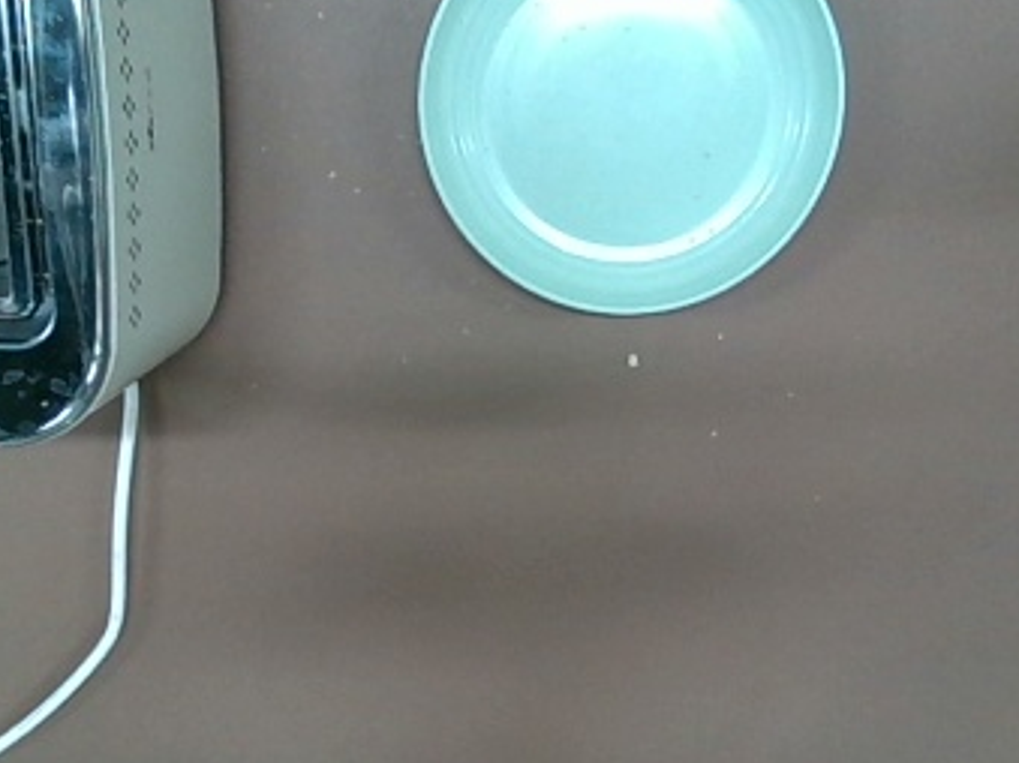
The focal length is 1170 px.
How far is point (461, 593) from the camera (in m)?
0.637
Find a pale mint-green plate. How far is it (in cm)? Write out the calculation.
Position in the image: (632, 94)
Edge pixels: (419, 97), (843, 97)
Size in the image = 843 − 419 = 424 px
True size ≈ 19.9 cm
Depth = focal length × true size ÷ size in the image = 1170 × 19.9 ÷ 424 = 54.9 cm
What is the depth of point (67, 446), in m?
0.618
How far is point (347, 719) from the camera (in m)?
0.658
